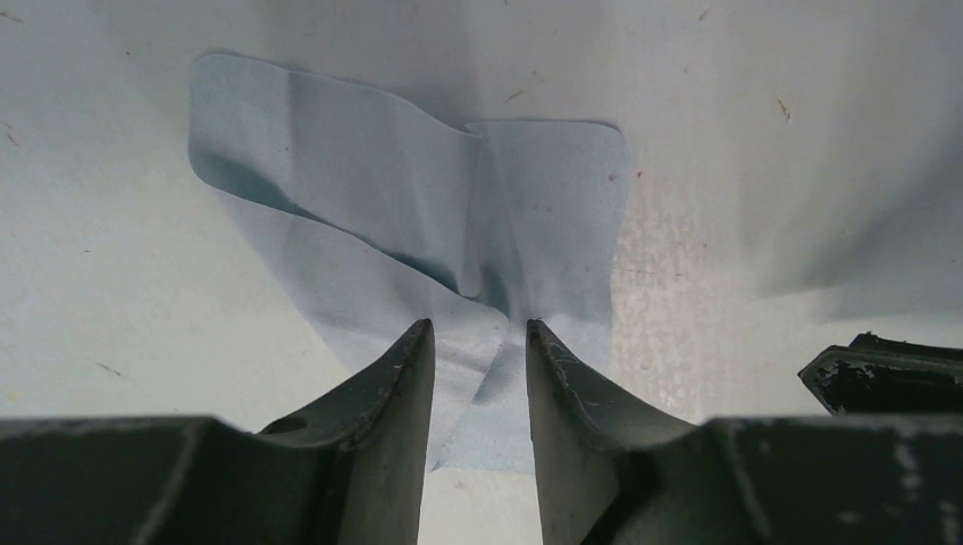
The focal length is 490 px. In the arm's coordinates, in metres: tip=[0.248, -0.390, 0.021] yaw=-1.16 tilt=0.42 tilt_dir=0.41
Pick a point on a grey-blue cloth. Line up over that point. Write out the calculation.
Grey-blue cloth: pixel (412, 218)
Going straight down, the gripper lands at: (479, 319)
Offset right in the image ≈ -0.019 m
Offset up in the image ≈ 0.033 m
Image right, in the arm's axes = (cos(yaw), sin(yaw)) = (cos(-1.16), sin(-1.16)) = (0.399, -0.917)
Image up, in the arm's axes = (-sin(yaw), cos(yaw)) = (0.917, 0.399)
Move = offset right × image right + offset up × image up = -0.019 × (0.399, -0.917) + 0.033 × (0.917, 0.399) = (0.023, 0.031) m
New position = tip + move = (0.248, -0.390) + (0.023, 0.031) = (0.271, -0.359) m
Length of the move = √(0.023² + 0.031²) = 0.039 m
Lined up before moving (within 0.02 m)? 0.039 ≥ 0.02, so no
